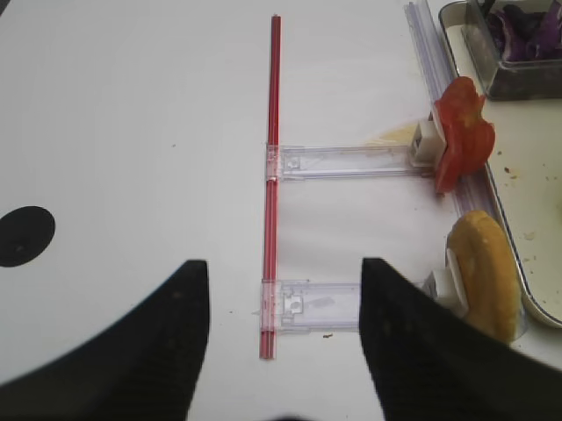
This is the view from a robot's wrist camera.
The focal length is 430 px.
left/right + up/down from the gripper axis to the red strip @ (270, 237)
0.9 centimeters left; 9.8 centimeters down
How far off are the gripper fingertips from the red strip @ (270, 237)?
24.0 centimeters
